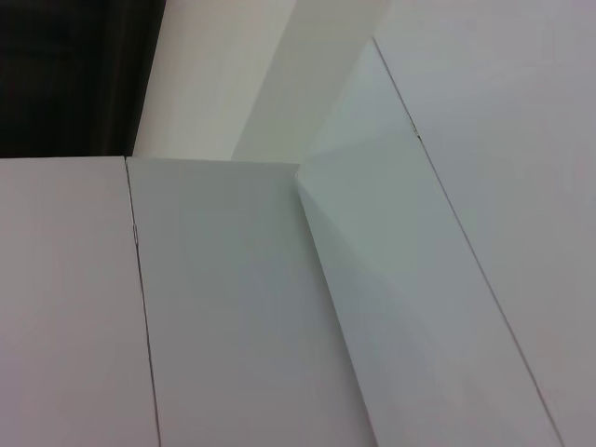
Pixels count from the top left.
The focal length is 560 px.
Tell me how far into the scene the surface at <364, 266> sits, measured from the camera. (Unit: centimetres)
103.0 centimeters
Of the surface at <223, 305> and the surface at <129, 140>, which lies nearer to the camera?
the surface at <223, 305>
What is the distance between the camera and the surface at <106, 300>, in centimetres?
97.0 centimeters
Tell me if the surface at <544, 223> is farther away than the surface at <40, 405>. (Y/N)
N
